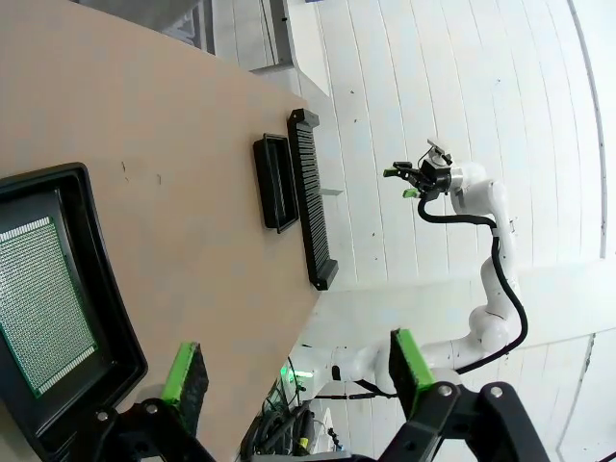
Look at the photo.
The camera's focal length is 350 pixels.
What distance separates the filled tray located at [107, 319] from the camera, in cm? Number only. 25.6
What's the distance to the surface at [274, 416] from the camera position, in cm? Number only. 87.8
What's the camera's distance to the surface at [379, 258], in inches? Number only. 81.9
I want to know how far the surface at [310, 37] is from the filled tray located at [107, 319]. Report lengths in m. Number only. 1.305
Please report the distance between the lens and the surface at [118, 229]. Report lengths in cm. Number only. 29.5
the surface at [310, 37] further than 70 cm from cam Yep
